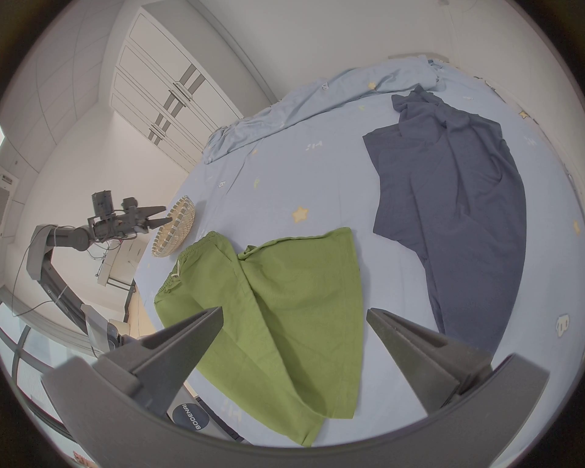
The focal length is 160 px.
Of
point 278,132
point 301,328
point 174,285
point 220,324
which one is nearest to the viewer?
point 220,324

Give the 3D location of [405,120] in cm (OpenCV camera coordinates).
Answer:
(26.1, -26.2, 26.8)

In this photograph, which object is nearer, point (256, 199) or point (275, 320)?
point (275, 320)

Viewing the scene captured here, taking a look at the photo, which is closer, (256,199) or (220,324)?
(220,324)

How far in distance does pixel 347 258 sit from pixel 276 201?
0.220 metres

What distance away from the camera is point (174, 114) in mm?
1134

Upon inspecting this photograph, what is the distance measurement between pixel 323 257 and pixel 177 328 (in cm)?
19.5

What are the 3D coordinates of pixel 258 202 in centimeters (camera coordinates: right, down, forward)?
(-8.8, -8.2, 40.2)

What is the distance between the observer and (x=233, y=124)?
100.6 centimetres

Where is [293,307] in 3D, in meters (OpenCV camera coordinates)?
(0.002, 0.107, 0.218)

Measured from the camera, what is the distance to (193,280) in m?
0.313

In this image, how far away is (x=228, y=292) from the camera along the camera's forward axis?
0.878 feet

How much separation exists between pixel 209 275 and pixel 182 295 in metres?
0.120

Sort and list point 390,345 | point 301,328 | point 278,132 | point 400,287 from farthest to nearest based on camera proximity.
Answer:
point 278,132, point 301,328, point 400,287, point 390,345

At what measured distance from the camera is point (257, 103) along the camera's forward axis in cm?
121.4

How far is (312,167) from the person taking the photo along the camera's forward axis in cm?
36.7

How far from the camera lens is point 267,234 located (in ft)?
1.070

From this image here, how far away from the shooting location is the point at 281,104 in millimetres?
650

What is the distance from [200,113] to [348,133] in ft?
4.964

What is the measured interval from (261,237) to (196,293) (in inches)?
7.23

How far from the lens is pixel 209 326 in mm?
73

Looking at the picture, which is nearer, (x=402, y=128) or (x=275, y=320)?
(x=275, y=320)

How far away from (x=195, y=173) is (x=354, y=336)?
132.1cm
